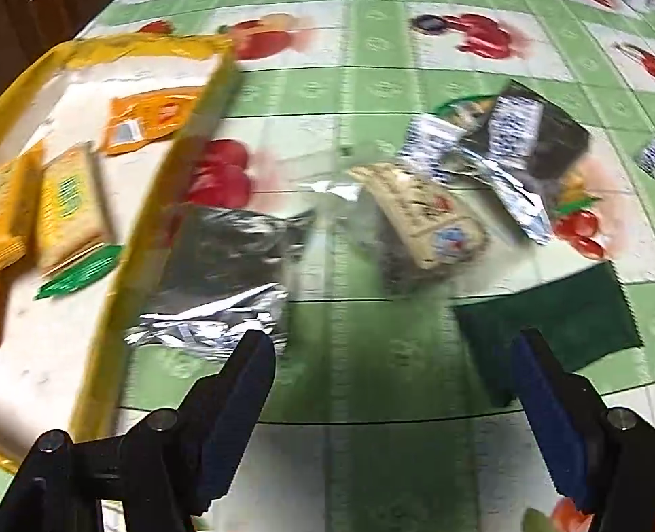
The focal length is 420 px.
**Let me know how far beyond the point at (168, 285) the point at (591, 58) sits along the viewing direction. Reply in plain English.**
Approximately 5.0 in.

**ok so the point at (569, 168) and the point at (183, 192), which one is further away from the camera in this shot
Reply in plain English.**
The point at (183, 192) is more distant.

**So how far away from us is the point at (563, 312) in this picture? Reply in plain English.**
That's 7.0 in.

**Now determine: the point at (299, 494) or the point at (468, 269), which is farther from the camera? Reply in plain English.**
The point at (468, 269), I'd say.

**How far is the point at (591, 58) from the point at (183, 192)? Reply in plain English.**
About 14.7 in apart.

